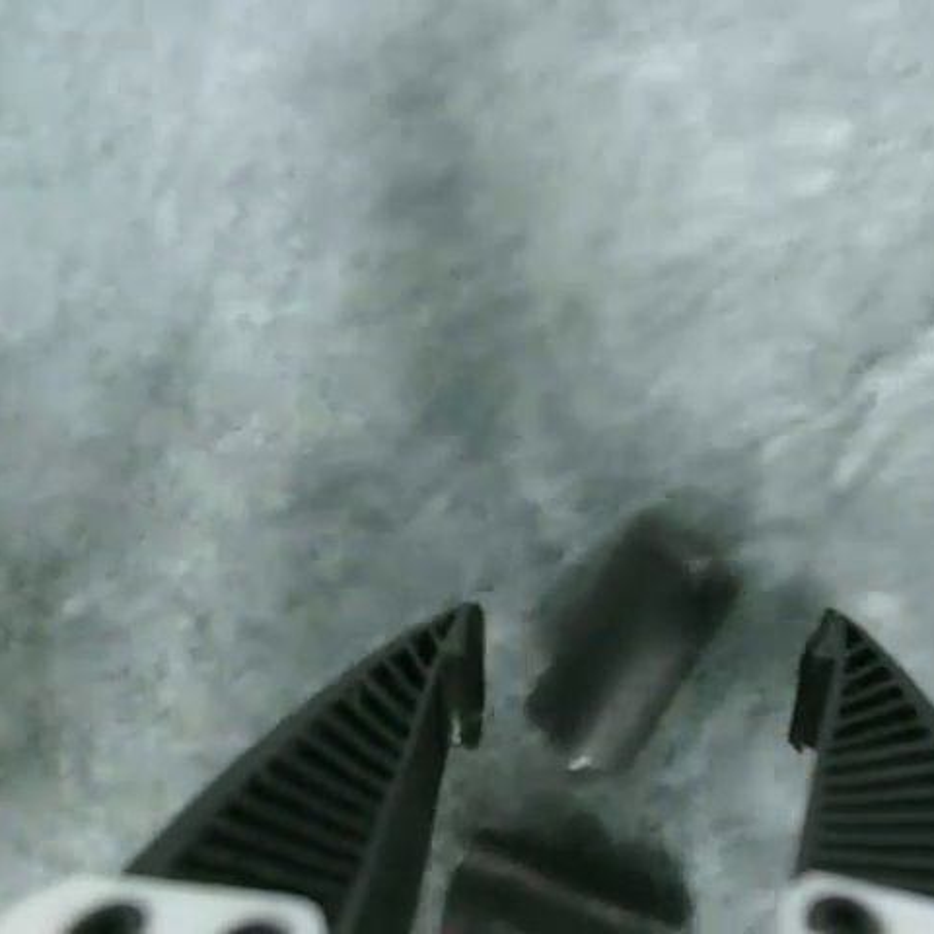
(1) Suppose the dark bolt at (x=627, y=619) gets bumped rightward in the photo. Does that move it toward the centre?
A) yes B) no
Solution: B
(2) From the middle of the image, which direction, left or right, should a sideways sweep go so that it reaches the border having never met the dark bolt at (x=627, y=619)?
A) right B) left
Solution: B
